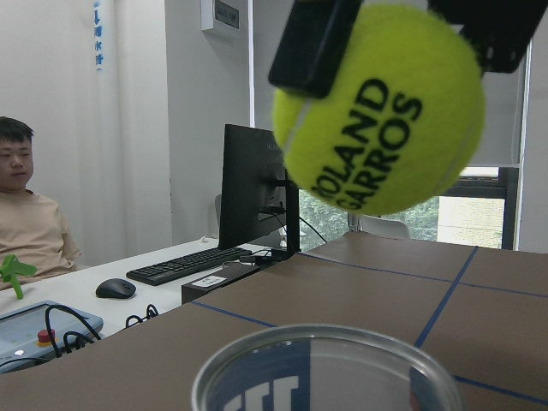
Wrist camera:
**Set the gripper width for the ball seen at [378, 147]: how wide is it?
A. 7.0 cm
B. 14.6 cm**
A.

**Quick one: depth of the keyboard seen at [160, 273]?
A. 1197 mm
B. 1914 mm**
A.

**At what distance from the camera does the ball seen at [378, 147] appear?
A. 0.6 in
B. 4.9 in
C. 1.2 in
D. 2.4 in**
B.

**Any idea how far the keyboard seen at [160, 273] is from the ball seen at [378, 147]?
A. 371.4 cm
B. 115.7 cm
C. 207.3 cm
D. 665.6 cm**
B.

